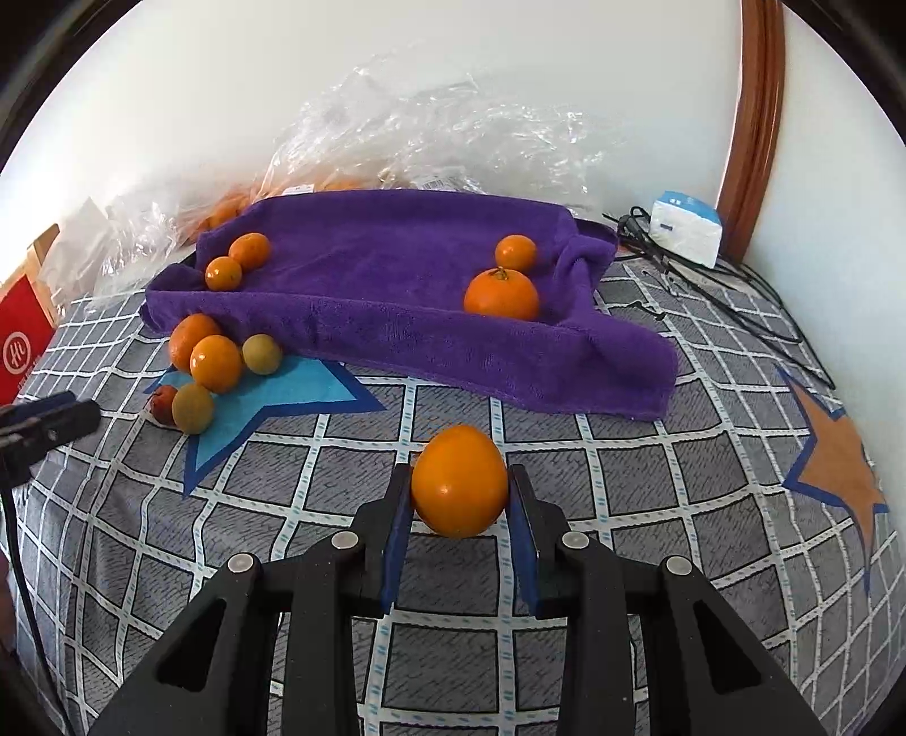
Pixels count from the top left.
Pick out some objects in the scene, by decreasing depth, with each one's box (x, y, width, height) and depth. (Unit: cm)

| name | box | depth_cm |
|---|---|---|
| clear plastic bag | [255, 59, 348, 159] | 34.3 |
| black cable | [603, 206, 233, 184] | 31.8 |
| blue and white box | [649, 191, 74, 77] | 30.0 |
| purple towel | [142, 190, 535, 230] | 24.0 |
| green-brown round fruit | [242, 334, 41, 41] | 16.9 |
| reddish-brown round fruit | [148, 385, 29, 41] | 14.2 |
| green-brown round fruit | [172, 382, 43, 53] | 14.1 |

